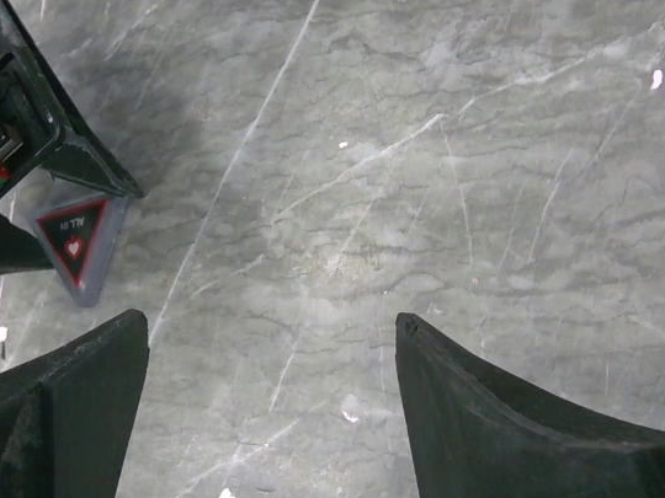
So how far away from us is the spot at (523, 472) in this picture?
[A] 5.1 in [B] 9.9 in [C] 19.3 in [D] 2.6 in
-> [D]
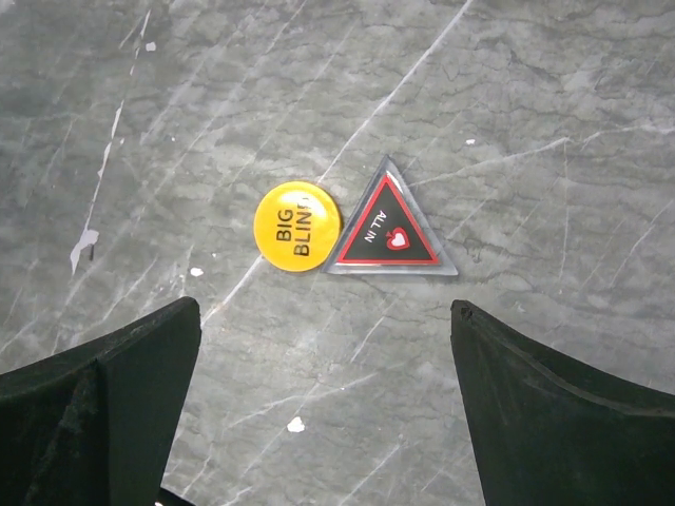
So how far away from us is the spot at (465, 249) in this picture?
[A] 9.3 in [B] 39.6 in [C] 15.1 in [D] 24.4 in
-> [A]
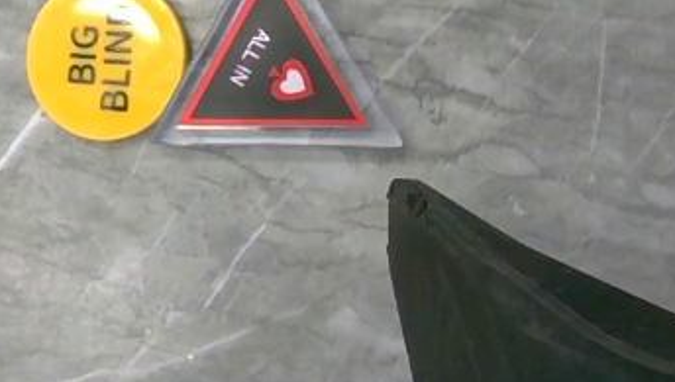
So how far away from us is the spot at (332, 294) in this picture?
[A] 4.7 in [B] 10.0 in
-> [B]
